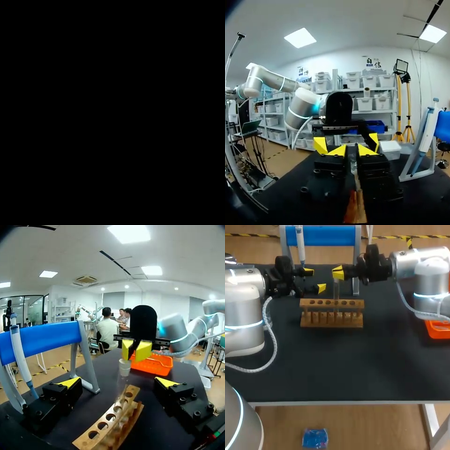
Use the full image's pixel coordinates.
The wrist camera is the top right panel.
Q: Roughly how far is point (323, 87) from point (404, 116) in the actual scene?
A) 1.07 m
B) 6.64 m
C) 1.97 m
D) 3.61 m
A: C
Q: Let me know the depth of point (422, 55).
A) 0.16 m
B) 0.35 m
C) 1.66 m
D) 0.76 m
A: C
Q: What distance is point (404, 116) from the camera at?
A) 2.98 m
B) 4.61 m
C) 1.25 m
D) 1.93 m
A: D
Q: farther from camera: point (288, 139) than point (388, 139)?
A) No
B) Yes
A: B
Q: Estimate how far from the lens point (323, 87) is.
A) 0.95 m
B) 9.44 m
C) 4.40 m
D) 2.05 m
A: D
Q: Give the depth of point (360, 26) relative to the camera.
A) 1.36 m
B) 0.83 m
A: A
